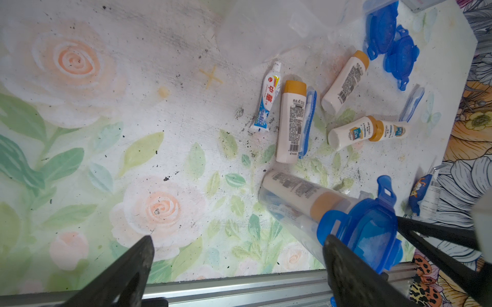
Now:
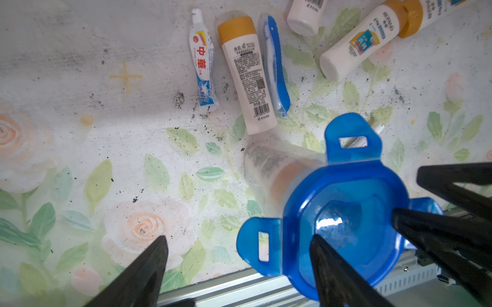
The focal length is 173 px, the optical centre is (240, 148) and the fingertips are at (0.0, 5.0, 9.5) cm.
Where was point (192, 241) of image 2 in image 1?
[195, 236]
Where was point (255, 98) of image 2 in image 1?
[293, 138]
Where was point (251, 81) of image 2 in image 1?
[295, 126]
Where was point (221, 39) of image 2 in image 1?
[286, 89]
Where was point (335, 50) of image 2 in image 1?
[341, 130]
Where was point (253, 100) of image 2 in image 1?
[292, 139]
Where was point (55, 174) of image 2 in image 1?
[106, 124]
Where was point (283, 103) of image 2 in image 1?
[304, 149]
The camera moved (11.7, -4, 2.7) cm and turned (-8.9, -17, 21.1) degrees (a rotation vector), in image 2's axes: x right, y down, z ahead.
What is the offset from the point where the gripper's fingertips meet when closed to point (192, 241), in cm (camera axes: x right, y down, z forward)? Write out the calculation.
Same point in image 1: (195, 236)
Lens distortion: small
Without the rotation = (195, 236) rotated by (8.9, 17, -21.1) degrees = (275, 205)
Shift in x = 275 - 192 = 83 px
Pixels from centre = 275 - 240 = 35 px
Depth = (focal length × move right - pixels from centre × move ahead) / shift = (173 × 11.7 - 35 × 2.7) / 83 = (2024.1 - 94.5) / 83 = 1929.6 / 83 = 23.2 cm
Right of the camera ≈ -6.5 cm
Down from the camera ≈ 11.6 cm
Offset = (right, down, depth) - fingertips = (-6.5, 11.6, 23.2) - (0.0, 5.0, 9.5) = (-6.5, 6.6, 13.7) cm
Would closing now pinch that exact spot? no
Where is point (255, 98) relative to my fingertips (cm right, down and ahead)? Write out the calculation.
Same point in image 1: (293, 138)
Lens distortion: small
Without the rotation = (293, 138) rotated by (8.9, 17, -21.1) degrees = (344, 75)
Shift in x = 344 - 255 = 89 px
Pixels from centre = 344 - 240 = 104 px
Depth = (focal length × move right - pixels from centre × move ahead) / shift = (173 × 11.7 - 104 × 2.7) / 89 = (2024.1 - 280.8) / 89 = 1743.3 / 89 = 19.6 cm
Right of the camera ≈ 1.7 cm
Down from the camera ≈ -5.4 cm
Offset = (right, down, depth) - fingertips = (1.7, -5.4, 19.6) - (0.0, 5.0, 9.5) = (1.7, -10.4, 10.1) cm
Would closing now pinch that exact spot? no
